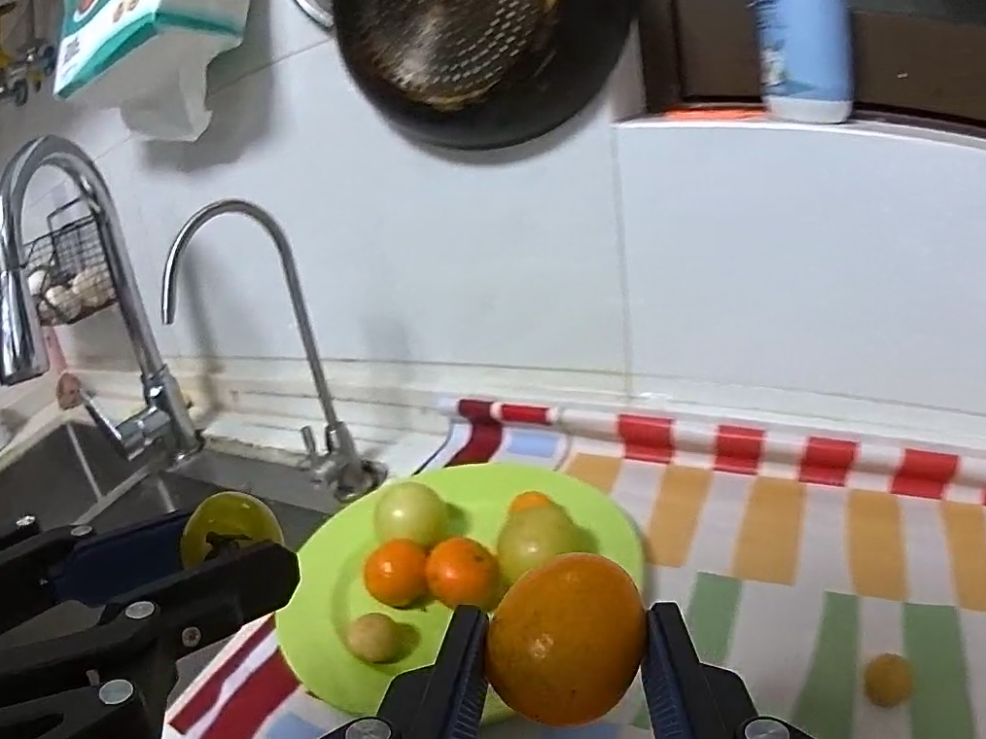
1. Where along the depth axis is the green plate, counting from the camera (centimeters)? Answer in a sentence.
The depth is 41.9 cm.
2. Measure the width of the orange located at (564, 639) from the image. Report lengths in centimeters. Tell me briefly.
2.8 cm wide.
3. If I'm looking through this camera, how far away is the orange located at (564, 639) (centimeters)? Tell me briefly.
Close to 10.2 cm.
